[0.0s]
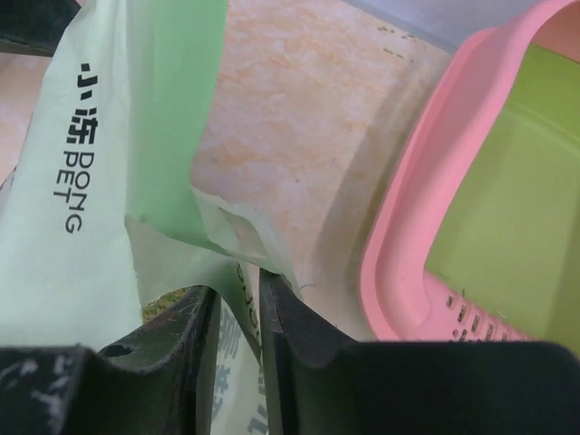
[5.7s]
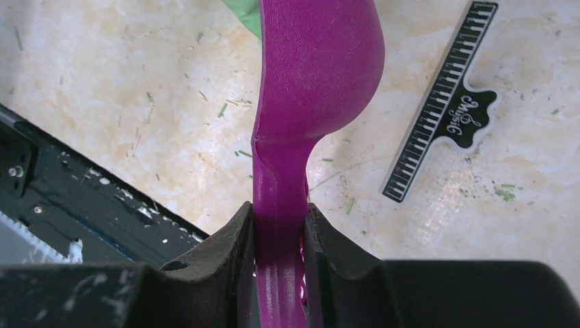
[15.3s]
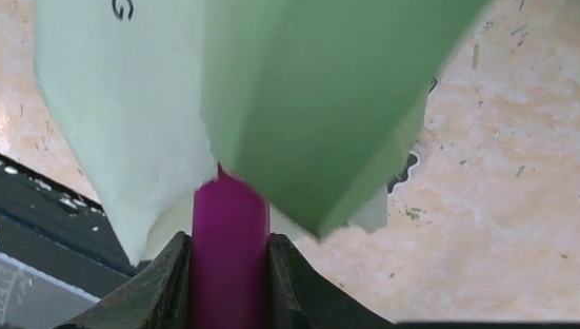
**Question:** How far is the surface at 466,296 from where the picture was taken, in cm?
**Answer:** about 45.1 centimeters

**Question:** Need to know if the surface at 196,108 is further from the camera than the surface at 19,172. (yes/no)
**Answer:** no

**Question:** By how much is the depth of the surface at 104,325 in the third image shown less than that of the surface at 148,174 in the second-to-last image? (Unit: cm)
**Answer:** 22.6 centimeters

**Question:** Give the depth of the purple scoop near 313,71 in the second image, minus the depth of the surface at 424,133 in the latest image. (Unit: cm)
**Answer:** -26.7 centimeters

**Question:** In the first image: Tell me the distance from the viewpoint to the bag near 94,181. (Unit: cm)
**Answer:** about 14.3 centimeters

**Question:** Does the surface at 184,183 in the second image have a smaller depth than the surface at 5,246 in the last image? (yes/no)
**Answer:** yes

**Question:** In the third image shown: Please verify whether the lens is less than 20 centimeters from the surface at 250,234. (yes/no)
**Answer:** yes

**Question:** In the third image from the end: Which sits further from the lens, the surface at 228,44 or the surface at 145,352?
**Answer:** the surface at 228,44

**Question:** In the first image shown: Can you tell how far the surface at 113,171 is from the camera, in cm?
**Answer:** about 14.1 centimeters

